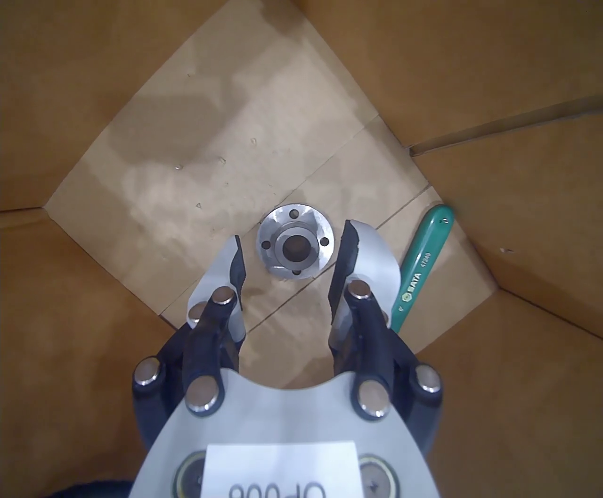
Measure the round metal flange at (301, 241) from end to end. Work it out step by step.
Actual span ≈ 5.5 cm
Endpoints: (256, 241), (333, 241)
Span in pixels = 333 - 256 = 77 px
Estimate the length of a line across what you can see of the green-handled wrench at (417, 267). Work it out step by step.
Actual span ≈ 2.1 cm
Endpoints: (403, 260), (429, 273)
Span in pixels = √((429 - 403)² + (273 - 260)²) = 29 px
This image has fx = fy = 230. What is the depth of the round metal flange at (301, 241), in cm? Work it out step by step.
Depth = focal length · actual span / span in pixels = 230 · 5.5 / 77 = 16.4 cm
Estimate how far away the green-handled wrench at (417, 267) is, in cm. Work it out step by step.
Depth = focal length · actual span / span in pixels = 230 · 2.1 / 29 = 16.7 cm
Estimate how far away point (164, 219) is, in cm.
15.9
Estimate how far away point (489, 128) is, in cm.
9.1
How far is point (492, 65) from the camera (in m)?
0.07
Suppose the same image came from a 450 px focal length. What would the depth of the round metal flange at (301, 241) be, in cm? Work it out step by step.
Depth = focal length · actual span / span in pixels = 450 · 5.5 / 77 = 32.1 cm
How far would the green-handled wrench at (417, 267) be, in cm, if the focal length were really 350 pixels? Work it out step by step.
Depth = focal length · actual span / span in pixels = 350 · 2.1 / 29 = 25.3 cm
